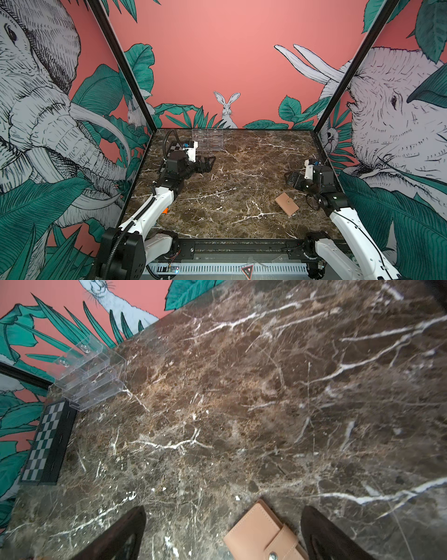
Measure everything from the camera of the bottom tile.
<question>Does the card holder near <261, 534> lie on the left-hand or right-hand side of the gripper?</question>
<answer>right</answer>
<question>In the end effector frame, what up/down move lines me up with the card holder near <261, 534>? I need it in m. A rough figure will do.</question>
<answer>down 0.13 m</answer>
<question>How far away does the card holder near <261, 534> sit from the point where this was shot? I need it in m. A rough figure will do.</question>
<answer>0.21 m</answer>
